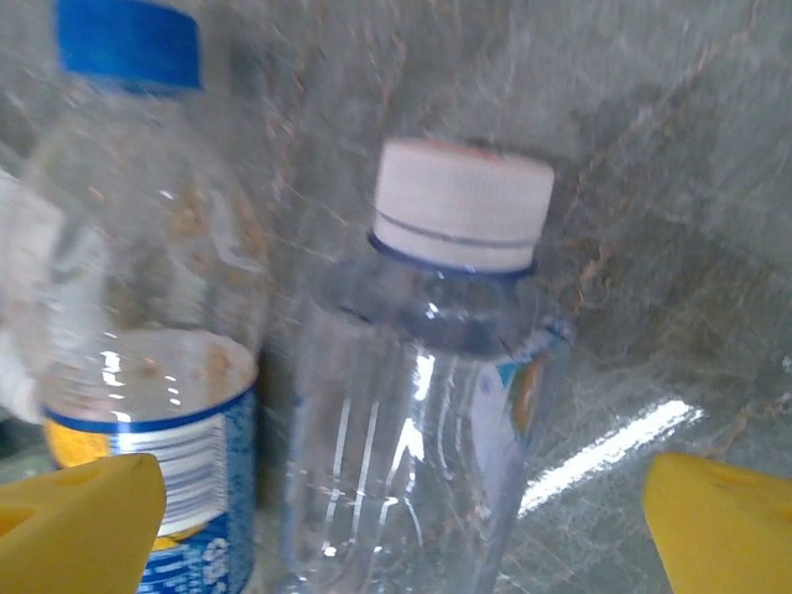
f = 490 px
Question: How far left/right, up/down and in/out from the fingertips is the blue cap near x=130, y=42?
Answer: 59 mm to the left; 76 mm up; 49 mm forward

